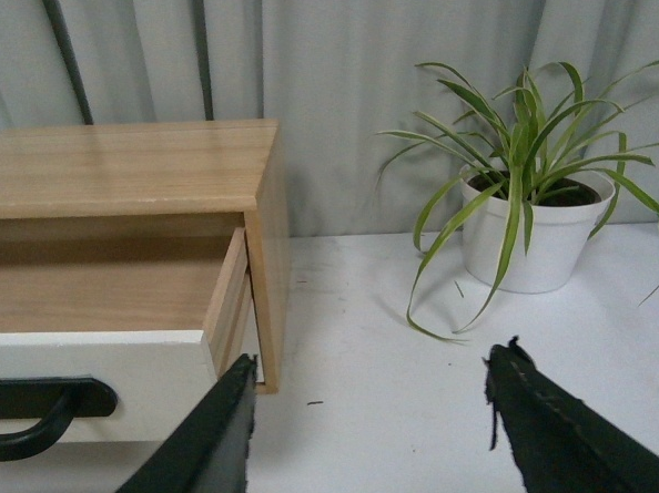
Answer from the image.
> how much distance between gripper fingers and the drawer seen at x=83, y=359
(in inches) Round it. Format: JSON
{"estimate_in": 7}
